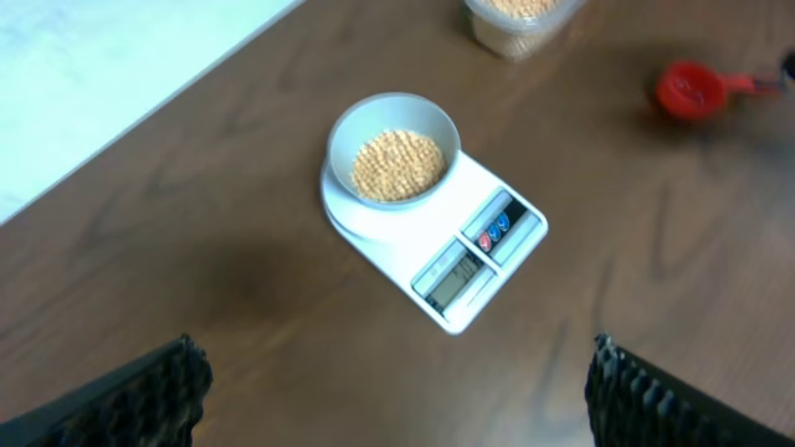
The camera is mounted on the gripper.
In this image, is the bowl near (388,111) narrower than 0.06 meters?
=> No
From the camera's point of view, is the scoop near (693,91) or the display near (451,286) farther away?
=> The scoop
